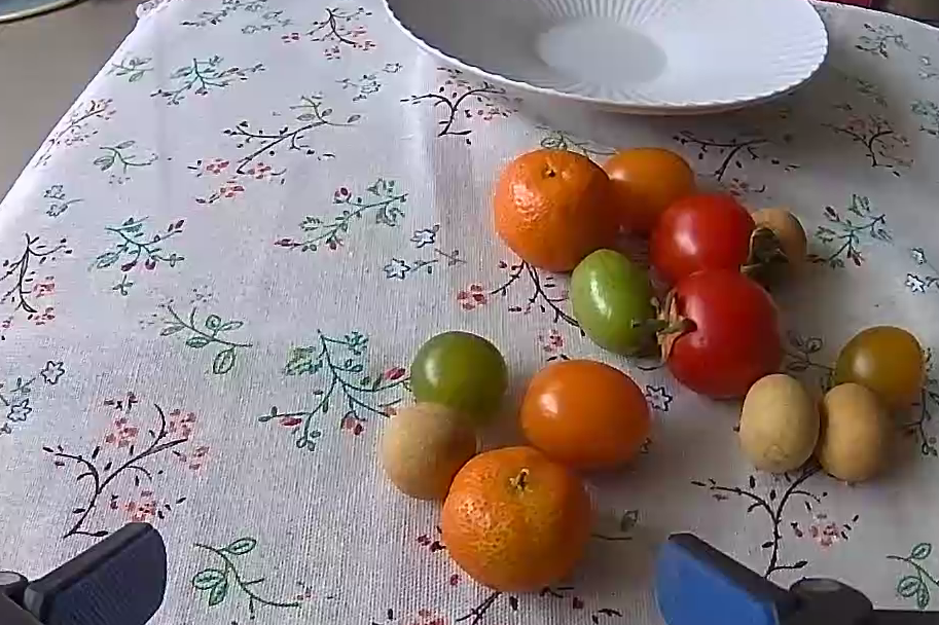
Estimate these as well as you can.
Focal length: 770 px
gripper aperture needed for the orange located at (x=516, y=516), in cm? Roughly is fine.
About 4 centimetres.
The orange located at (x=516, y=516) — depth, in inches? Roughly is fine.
About 7 inches.
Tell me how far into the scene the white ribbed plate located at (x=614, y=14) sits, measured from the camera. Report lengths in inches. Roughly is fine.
About 14 inches.
